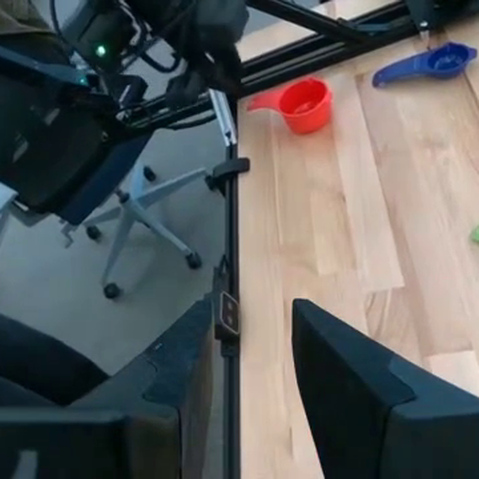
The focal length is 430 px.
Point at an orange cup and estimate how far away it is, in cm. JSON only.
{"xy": [301, 100], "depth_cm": 66.3}
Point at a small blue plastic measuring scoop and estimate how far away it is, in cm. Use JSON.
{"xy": [442, 61], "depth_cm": 59.5}
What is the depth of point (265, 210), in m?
0.609
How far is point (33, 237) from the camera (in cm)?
222.4
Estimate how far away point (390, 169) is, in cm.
55.5
